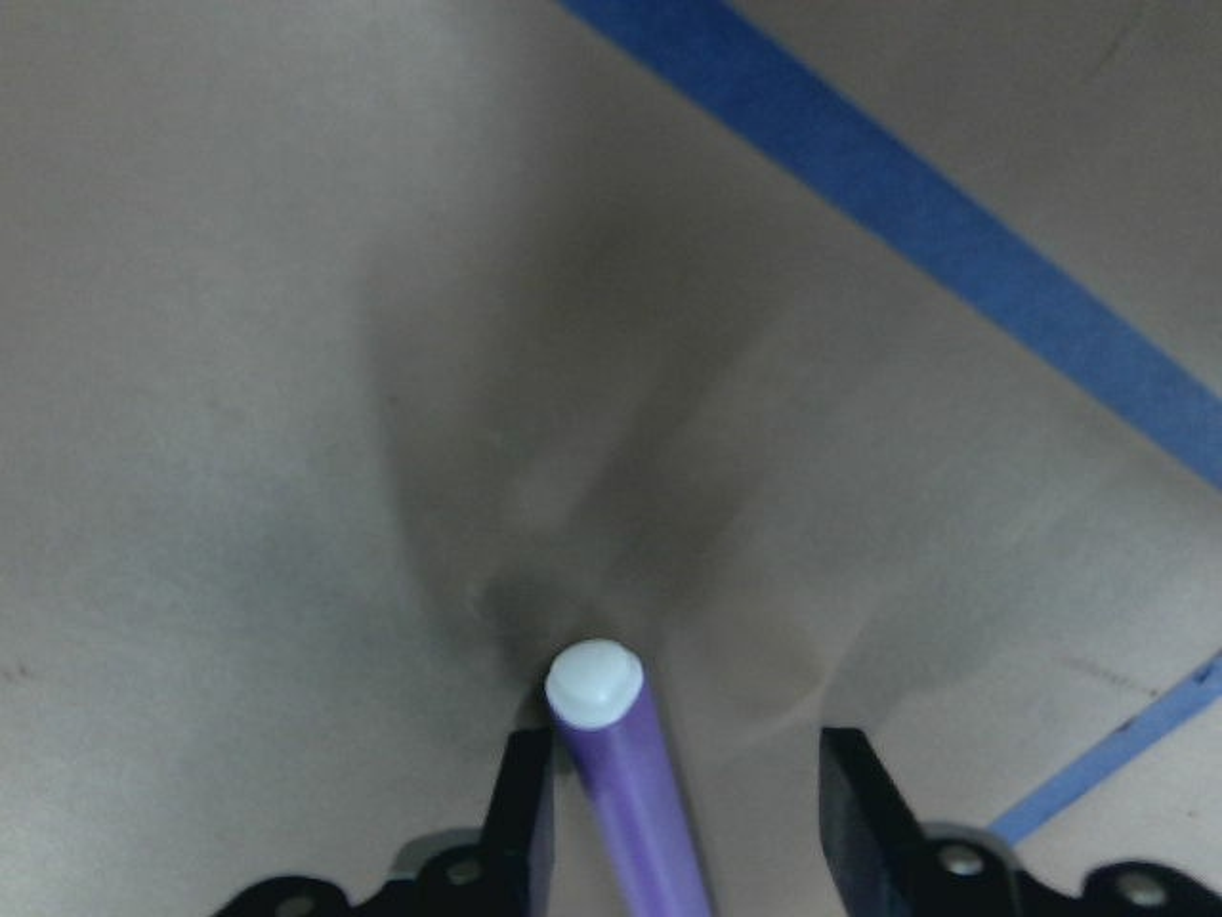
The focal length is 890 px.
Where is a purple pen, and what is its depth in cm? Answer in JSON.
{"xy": [600, 696], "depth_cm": 13.3}
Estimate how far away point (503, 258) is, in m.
0.107
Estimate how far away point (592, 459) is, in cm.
12.3
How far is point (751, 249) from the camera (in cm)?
10.9
